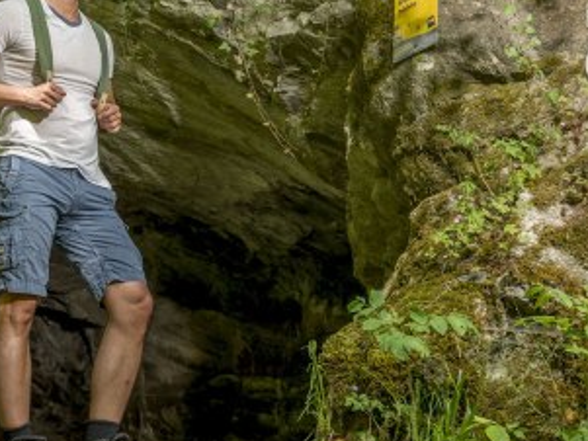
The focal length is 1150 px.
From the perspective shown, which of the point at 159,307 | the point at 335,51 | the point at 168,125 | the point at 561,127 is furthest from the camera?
the point at 159,307

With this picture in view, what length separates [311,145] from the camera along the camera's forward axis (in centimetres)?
585

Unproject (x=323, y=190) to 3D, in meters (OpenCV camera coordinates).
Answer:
(0.16, -0.17, 6.38)

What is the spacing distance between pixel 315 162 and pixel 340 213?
36.1 inches

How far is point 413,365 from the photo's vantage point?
143 inches

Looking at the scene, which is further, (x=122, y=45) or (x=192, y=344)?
(x=192, y=344)

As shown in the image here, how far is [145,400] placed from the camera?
25.9 ft

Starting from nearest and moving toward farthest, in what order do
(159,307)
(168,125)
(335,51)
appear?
1. (335,51)
2. (168,125)
3. (159,307)

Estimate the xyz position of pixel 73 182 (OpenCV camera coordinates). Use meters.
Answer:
(-0.83, -0.14, 4.27)

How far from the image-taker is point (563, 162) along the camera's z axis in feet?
13.6

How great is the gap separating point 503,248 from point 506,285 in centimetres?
19

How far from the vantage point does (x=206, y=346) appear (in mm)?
8077

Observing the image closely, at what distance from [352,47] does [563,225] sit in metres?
1.80

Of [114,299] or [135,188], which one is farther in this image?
[135,188]

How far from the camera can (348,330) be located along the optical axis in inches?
155

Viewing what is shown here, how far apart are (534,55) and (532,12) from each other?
0.22 metres

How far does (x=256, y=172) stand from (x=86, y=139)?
250cm

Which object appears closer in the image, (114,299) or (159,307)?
(114,299)

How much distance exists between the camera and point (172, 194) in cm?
722

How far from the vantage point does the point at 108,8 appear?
5.92 metres

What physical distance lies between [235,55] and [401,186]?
4.65ft

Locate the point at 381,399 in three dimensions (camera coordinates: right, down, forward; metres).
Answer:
(0.27, 0.55, 3.65)

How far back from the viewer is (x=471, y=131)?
437 centimetres
